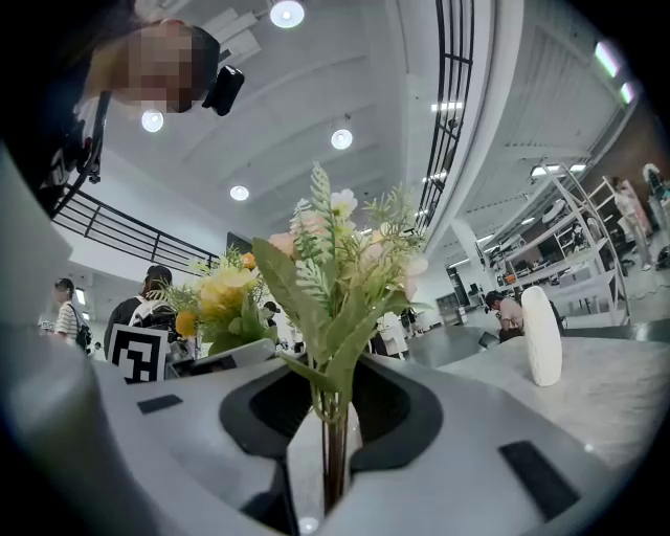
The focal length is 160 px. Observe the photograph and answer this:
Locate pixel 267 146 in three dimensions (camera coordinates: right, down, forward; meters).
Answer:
(-1.860, -3.450, 3.422)

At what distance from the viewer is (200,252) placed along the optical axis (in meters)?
3.463

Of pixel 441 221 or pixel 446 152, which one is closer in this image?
pixel 446 152

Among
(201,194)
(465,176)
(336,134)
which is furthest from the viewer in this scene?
(201,194)

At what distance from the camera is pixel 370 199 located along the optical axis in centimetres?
621.4

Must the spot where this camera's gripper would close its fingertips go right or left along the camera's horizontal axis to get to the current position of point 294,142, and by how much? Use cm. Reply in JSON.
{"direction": "left", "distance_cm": 113.4}

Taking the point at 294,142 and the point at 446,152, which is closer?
the point at 446,152

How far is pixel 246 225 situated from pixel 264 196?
141.5 cm

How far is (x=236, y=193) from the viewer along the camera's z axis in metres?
3.515

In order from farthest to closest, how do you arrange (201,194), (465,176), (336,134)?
(201,194) → (336,134) → (465,176)

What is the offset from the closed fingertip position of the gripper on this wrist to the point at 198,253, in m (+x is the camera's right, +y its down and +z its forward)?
(-3.650, -0.556, 3.306)

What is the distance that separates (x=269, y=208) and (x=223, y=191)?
175.6 cm

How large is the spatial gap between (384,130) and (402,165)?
1529mm

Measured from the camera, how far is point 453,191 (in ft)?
7.182

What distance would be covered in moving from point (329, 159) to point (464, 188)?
3989mm

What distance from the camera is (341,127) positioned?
3.441 m

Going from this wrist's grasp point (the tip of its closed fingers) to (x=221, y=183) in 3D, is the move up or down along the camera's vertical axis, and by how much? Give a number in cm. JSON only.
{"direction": "up", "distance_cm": 276.7}

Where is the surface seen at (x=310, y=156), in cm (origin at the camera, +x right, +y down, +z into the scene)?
(-77.0, -351.7, 411.8)

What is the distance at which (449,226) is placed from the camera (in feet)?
9.348

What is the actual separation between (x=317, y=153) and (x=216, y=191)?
11.046 ft

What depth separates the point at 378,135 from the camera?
374.9 cm

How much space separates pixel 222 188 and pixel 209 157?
3.619 ft

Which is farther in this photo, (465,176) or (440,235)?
(440,235)

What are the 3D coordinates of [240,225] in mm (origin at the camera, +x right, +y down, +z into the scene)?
(-3565, -1760, 5247)

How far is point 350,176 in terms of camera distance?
5.095m

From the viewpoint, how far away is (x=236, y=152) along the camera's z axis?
3.229 meters

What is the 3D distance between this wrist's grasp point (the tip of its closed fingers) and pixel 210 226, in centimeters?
589.5
